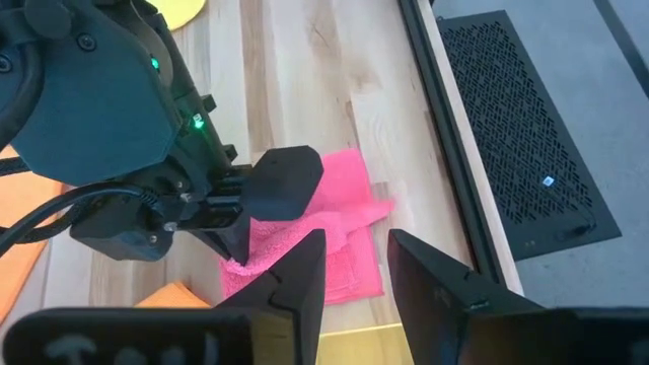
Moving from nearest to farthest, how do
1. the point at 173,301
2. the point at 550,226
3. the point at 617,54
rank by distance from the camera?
the point at 173,301 < the point at 550,226 < the point at 617,54

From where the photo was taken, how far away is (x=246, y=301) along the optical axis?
6.0 centimetres

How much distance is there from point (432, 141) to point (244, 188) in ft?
0.87

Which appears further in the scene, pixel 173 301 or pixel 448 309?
pixel 173 301

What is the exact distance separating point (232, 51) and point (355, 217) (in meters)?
0.28

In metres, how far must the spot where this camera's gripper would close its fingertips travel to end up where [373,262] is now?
0.25

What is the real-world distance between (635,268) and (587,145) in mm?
486

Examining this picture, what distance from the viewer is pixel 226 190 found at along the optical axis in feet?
0.74

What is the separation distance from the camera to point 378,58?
440 millimetres

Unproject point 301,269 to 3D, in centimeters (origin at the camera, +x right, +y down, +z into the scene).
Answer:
(-0.5, 1.9, 7.5)

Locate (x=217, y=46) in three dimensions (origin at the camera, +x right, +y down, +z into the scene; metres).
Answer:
(-0.146, -0.188, 0.443)

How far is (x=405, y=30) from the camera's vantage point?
0.46m

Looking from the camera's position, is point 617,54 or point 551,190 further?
point 617,54

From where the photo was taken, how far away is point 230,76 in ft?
1.40

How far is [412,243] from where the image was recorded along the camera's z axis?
3.58 inches

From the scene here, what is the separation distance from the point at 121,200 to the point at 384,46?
0.38 metres

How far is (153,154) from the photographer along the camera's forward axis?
0.475ft

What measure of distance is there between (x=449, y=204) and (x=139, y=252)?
0.31 m

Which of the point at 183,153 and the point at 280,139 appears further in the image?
the point at 280,139

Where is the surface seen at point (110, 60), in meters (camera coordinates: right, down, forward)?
(-0.079, -0.046, 0.119)

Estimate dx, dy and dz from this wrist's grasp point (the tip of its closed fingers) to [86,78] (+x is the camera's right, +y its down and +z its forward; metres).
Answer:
(-0.100, -0.058, 0.013)

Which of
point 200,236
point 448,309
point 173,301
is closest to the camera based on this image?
point 448,309

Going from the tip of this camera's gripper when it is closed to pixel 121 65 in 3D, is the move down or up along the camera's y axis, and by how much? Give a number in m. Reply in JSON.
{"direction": "up", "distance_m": 0.063}

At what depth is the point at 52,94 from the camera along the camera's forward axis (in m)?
0.12

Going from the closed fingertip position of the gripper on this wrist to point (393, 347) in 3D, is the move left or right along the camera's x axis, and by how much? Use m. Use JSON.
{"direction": "right", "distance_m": 0.057}

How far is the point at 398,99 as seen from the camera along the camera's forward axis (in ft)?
1.37

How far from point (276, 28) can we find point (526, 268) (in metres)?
1.13
